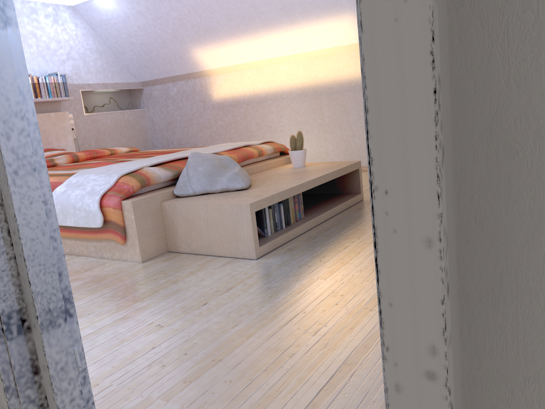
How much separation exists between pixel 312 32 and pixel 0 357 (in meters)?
4.55

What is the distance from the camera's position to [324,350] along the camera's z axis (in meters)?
1.57

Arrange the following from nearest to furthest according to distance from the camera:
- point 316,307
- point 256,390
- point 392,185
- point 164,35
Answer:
point 392,185 < point 256,390 < point 316,307 < point 164,35

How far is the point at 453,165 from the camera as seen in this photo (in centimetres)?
63

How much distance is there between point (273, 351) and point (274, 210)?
1367 millimetres

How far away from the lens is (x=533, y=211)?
1.94 feet

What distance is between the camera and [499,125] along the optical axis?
23.3 inches

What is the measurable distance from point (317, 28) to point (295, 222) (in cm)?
264

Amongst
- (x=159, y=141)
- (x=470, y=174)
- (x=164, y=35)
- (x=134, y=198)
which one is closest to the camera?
(x=470, y=174)

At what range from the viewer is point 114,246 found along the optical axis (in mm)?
2866

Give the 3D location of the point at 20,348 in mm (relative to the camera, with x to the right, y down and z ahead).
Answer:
(-571, 327, 1105)

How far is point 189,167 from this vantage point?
310cm

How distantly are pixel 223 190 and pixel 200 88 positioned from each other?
3556mm

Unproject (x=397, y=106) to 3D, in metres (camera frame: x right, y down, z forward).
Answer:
(0.12, -0.10, 0.48)

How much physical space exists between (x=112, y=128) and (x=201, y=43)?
5.37ft

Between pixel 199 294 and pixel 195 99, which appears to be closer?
pixel 199 294

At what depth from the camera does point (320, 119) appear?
5.40 meters

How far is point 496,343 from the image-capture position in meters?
0.65

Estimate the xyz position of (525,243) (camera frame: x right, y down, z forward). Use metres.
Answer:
(0.31, 0.05, 0.61)

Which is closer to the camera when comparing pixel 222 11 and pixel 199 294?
pixel 199 294

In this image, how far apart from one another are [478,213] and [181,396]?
108 cm

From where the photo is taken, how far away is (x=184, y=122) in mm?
6456

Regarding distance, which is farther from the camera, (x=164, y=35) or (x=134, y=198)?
(x=164, y=35)
